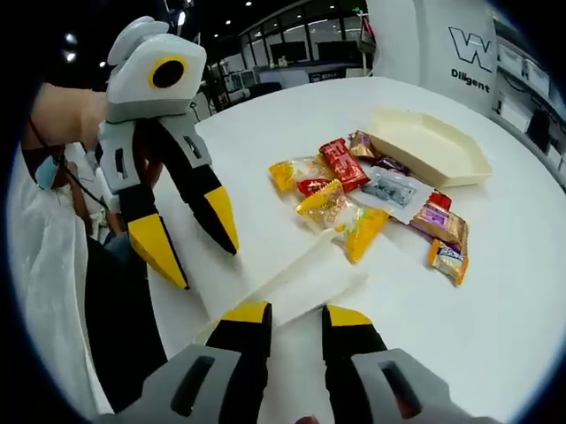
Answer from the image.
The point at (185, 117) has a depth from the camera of 0.125m.
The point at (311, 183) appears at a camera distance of 0.180m.
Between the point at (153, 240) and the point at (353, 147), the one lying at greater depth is the point at (353, 147).
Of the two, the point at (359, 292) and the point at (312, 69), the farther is the point at (312, 69).
